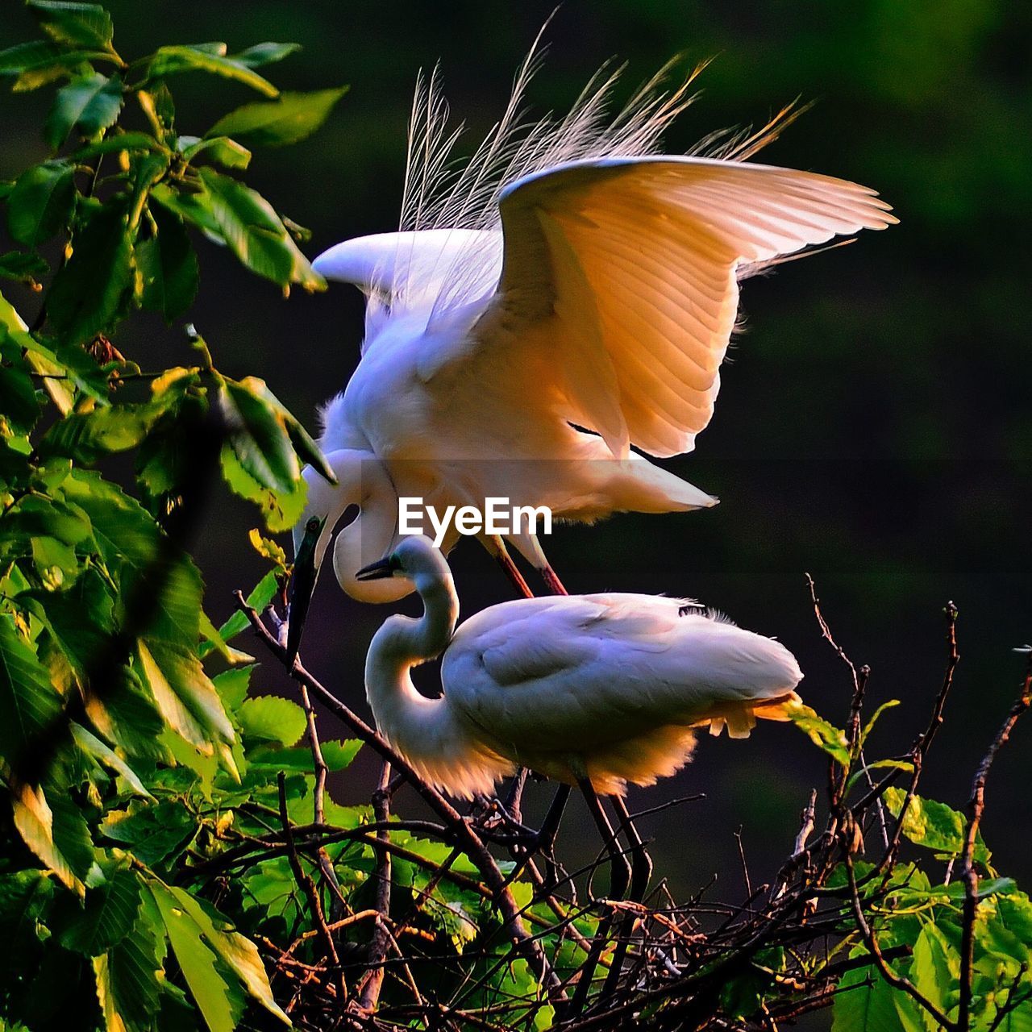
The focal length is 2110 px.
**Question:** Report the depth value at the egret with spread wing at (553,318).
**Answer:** In camera coordinates, the egret with spread wing at (553,318) has a depth of 2.21 metres.

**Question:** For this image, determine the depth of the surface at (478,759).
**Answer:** Measured from the camera, the surface at (478,759) is 2.02 metres away.

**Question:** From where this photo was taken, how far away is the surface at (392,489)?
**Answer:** The estimated depth of the surface at (392,489) from the camera is 2.43 metres.

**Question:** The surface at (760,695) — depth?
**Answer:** The distance from the camera to the surface at (760,695) comes out to 1.75 metres.

